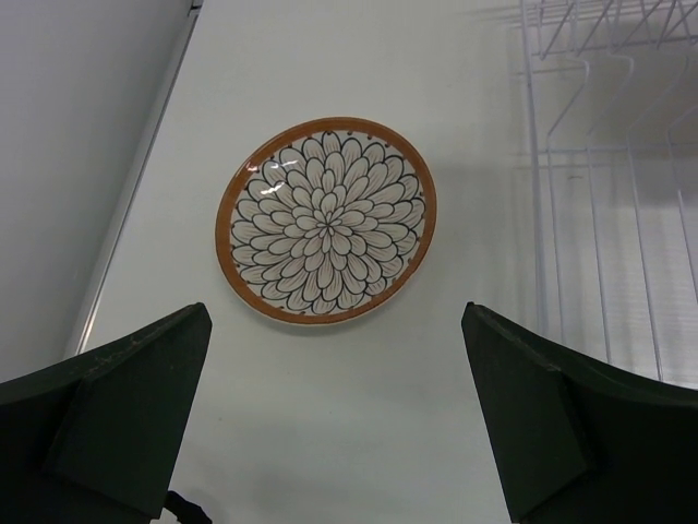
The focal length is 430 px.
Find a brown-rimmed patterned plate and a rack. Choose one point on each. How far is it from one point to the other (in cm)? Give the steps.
Brown-rimmed patterned plate: at (325, 223), depth ≈ 40.4 cm
Rack: at (612, 68), depth ≈ 40.4 cm
Offset in the image plane ≈ 31.1 cm
Depth offset = 40.4 - 40.4 = 0.0 cm
Straight-line distance = √(offset in the image plane² + depth offset²) = √(31.1² + 0.0²) = 31.1 cm
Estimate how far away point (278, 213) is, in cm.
42.0
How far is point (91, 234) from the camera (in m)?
0.55
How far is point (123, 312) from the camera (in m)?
0.43
